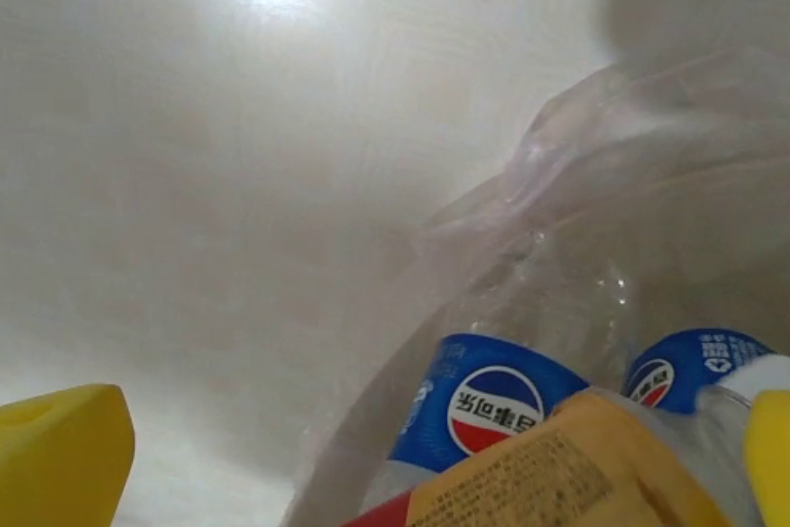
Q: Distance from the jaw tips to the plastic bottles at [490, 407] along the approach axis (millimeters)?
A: 58
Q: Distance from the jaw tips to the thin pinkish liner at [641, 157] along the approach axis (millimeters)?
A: 127
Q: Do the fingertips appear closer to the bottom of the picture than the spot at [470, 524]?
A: no
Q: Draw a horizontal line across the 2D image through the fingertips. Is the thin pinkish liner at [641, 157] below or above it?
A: above
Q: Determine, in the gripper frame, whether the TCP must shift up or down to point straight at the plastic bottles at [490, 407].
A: down
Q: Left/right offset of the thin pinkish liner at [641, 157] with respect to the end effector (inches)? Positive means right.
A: 3
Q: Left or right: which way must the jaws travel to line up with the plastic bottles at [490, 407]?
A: right
